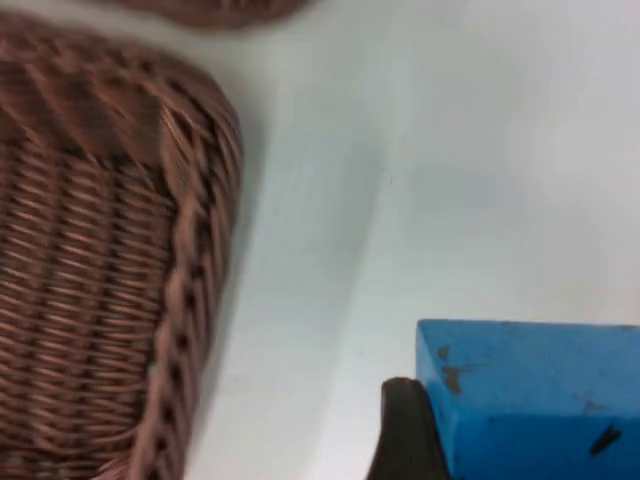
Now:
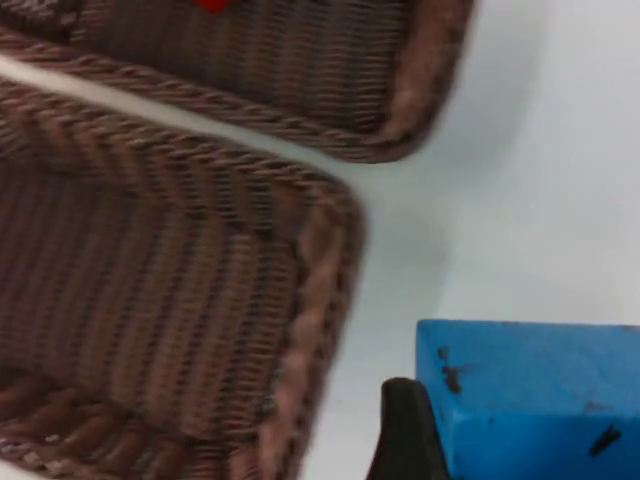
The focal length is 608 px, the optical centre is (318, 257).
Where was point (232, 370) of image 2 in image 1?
[91, 360]
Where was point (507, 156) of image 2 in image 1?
[457, 8]
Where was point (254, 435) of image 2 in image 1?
[129, 442]
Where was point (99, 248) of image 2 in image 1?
out of view
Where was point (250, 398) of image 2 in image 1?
[120, 394]
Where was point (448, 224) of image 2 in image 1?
[379, 119]
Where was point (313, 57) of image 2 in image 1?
out of view
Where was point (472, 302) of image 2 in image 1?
[418, 228]
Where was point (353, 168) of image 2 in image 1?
[238, 48]
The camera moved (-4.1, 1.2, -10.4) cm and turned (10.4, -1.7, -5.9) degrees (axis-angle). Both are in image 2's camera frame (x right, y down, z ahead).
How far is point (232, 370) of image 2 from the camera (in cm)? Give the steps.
In image 1: (91, 360)
Lens distortion: small
With the camera's turn undone = (91, 360) rotated by (-10.4, 1.7, 5.9) degrees = (86, 452)
Shift in x = 86 − 232 = -146 px
Pixels from centre = 86 − 318 = -232 px
Depth = (focal length × move right − pixels from centre × move ahead) / shift = (608 × (-4.1) − (-232) × (-10.4)) / (-146) = (-2492.8 − 2412.8) / (-146) = -4905.6 / (-146) = 33.6 cm
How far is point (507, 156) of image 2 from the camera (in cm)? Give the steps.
In image 1: (457, 8)
Lens distortion: small
With the camera's turn undone = (457, 8) rotated by (-10.4, 1.7, 5.9) degrees = (487, 143)
Shift in x = 487 − 507 = -20 px
Pixels from centre = 487 − 318 = 169 px
Depth = (focal length × move right − pixels from centre × move ahead) / shift = (608 × (-4.1) − 169 × (-10.4)) / (-20) = (-2492.8 − (-1757.6)) / (-20) = -735.2 / (-20) = 36.8 cm
